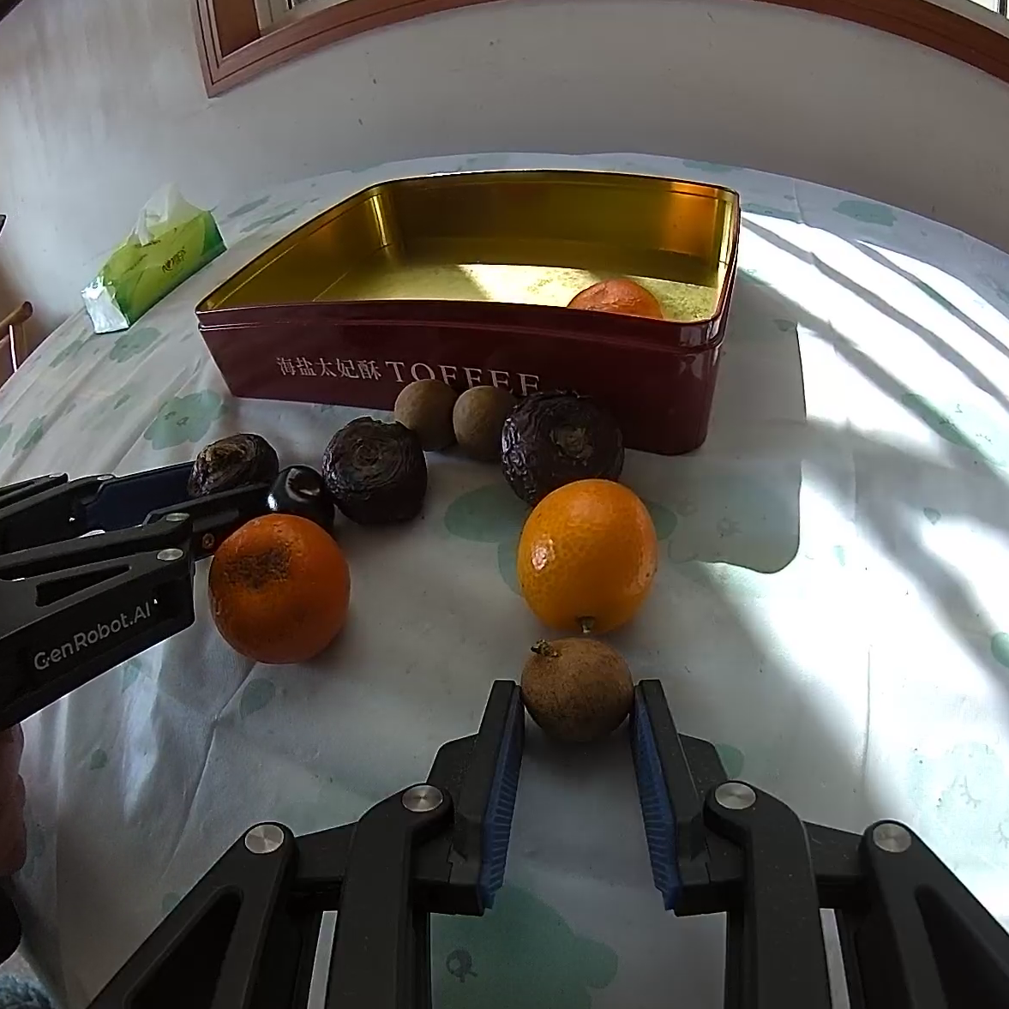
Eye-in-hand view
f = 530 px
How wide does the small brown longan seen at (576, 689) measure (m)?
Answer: I'd put it at 0.025 m.
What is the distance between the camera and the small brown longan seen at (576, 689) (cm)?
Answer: About 10.8 cm from the camera.
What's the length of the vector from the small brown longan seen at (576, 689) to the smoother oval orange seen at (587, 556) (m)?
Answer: Estimated: 0.030 m.
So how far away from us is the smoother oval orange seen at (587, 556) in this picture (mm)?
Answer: 119 mm from the camera.
